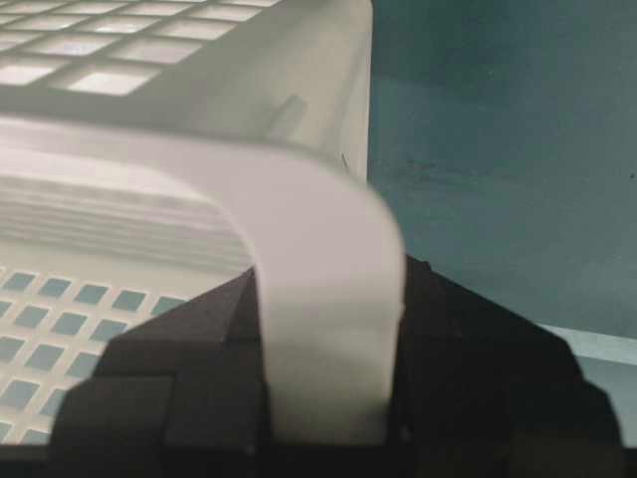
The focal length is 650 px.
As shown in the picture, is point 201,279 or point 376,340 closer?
point 376,340

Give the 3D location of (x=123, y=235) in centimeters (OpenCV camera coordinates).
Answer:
(-7.3, -0.5, 24.6)

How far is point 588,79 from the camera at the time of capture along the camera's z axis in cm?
17.3

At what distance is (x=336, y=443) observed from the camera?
0.316ft

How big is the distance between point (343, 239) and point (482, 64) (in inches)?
4.59

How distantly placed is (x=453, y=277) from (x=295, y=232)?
15.4 centimetres

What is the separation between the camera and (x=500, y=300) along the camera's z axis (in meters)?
0.23

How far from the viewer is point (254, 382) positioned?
0.09 m

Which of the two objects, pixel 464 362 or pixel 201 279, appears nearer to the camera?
pixel 464 362

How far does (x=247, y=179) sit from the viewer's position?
0.257 ft

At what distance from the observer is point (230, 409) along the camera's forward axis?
8.6 cm

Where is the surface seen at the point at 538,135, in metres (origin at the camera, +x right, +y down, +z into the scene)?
(0.065, -0.032, 0.186)

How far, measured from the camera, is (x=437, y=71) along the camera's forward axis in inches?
7.19

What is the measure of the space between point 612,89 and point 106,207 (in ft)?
0.57

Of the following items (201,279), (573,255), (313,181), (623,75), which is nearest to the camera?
(313,181)

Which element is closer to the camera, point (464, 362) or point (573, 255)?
point (464, 362)

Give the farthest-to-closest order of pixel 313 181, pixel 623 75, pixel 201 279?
pixel 201 279 → pixel 623 75 → pixel 313 181

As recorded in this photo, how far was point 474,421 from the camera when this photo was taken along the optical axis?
0.09 meters

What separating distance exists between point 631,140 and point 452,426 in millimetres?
130

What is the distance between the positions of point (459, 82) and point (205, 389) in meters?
0.13

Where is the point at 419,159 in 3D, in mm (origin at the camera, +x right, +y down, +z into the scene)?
(33, -27, 201)

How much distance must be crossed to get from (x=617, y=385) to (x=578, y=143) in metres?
0.10

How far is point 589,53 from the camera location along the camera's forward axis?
16.9 centimetres
